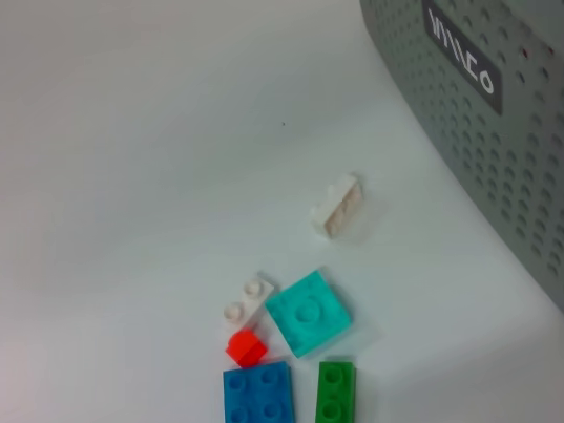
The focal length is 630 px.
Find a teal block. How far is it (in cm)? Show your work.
Pixel: (308, 311)
Edge pixels: (292, 285), (328, 344)
Size in the image = sqrt((328 - 292)**2 + (344 - 285)**2) = 69 px
Actual size ~ 3.4 cm
Depth = focal length * actual size / size in the image = 630 * 3.4 / 69 = 31.0 cm
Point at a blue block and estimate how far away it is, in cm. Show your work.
Pixel: (257, 401)
Edge pixels: (224, 404), (292, 397)
Size in the image = sqrt((292 - 224)**2 + (404 - 397)**2) = 68 px
Actual size ~ 3.2 cm
Depth = focal length * actual size / size in the image = 630 * 3.2 / 68 = 29.6 cm
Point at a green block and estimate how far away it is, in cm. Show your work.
Pixel: (334, 397)
Edge pixels: (317, 396), (354, 397)
Size in the image = sqrt((354 - 317)**2 + (397 - 396)**2) = 37 px
Actual size ~ 1.7 cm
Depth = focal length * actual size / size in the image = 630 * 1.7 / 37 = 28.9 cm
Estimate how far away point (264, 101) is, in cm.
39.0
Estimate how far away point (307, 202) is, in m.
0.347
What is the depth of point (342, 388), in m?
0.285
